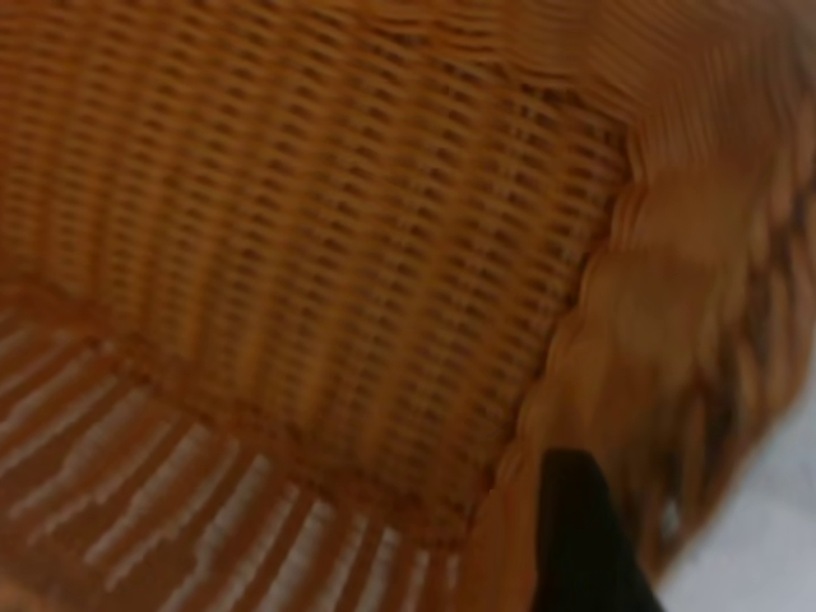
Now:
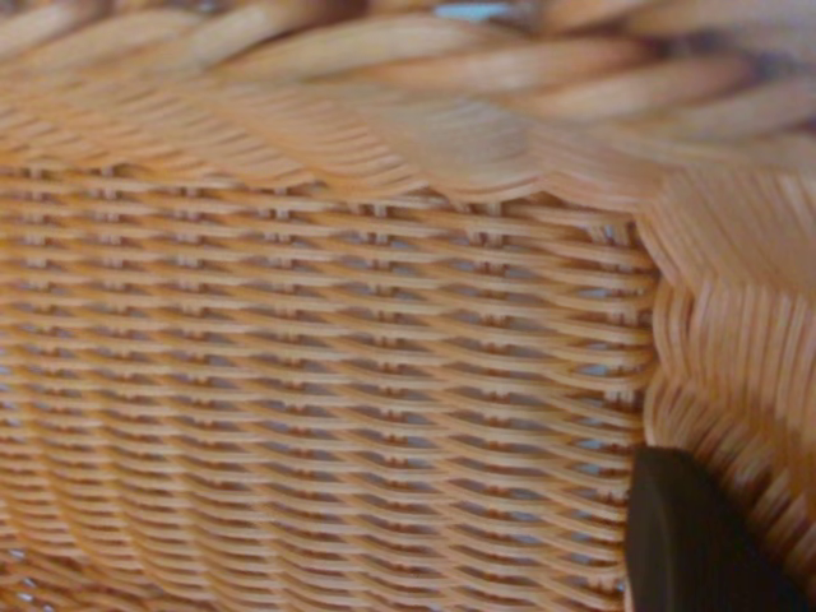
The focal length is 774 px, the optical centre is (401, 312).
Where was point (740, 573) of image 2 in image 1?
on the gripper
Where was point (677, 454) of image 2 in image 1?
on the gripper
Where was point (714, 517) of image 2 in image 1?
on the gripper
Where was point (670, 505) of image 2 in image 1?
on the gripper
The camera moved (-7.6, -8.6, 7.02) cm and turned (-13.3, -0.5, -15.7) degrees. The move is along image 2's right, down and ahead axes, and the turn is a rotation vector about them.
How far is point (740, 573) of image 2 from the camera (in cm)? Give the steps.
Match in image 1: it moves with the camera, so can't triangulate
Depth ≈ 8.9 cm
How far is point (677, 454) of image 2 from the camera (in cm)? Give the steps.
Match in image 1: it moves with the camera, so can't triangulate
Depth ≈ 12.1 cm
